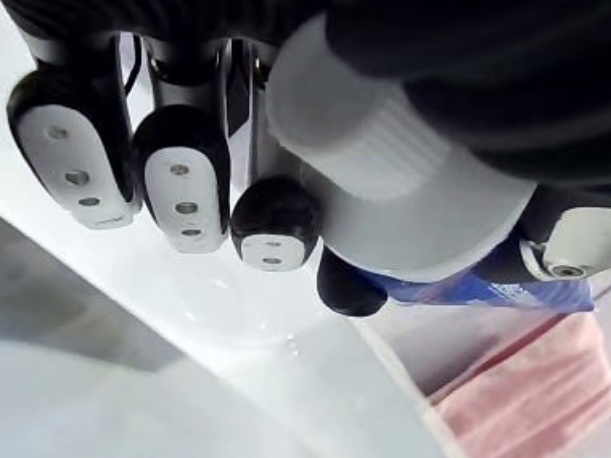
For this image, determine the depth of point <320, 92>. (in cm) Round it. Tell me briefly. The z-distance from the camera to point <320, 92> is 6 cm.
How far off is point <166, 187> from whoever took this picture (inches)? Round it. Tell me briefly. The depth of point <166, 187> is 4 in.
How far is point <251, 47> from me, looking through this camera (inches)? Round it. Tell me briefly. Looking through the camera, point <251, 47> is about 3 in away.
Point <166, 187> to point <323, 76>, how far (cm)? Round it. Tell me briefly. The direct distance between point <166, 187> and point <323, 76> works out to 6 cm.
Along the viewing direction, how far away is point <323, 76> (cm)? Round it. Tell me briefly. Point <323, 76> sits 6 cm from the camera.
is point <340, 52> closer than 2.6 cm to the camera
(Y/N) N
